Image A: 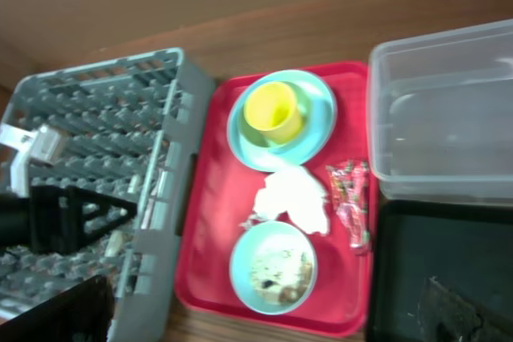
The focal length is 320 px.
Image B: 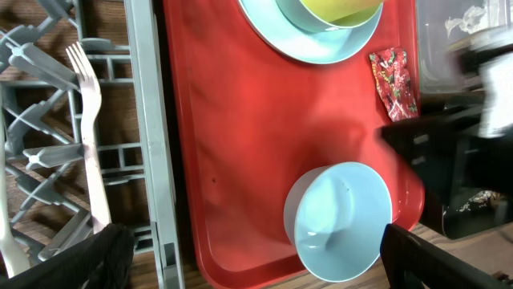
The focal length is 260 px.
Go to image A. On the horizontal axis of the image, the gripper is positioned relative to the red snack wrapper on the left.
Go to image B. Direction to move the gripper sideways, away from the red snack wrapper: left.
